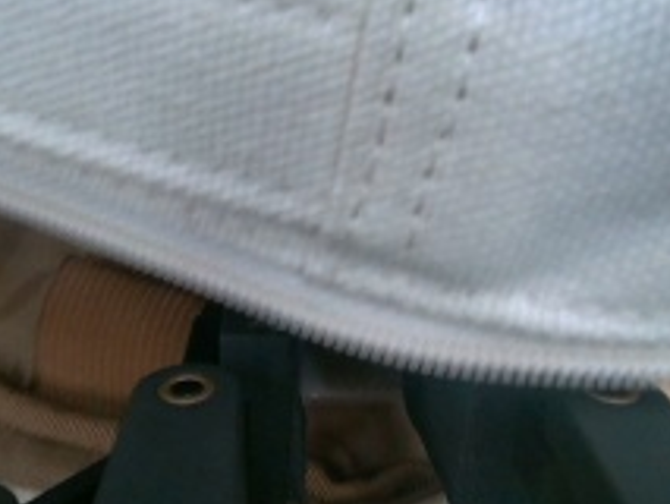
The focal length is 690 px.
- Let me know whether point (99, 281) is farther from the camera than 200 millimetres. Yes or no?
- no
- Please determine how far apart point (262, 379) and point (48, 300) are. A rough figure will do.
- approximately 35 millimetres
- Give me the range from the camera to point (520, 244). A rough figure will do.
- approximately 54 millimetres
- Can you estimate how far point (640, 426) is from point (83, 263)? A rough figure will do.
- approximately 70 millimetres
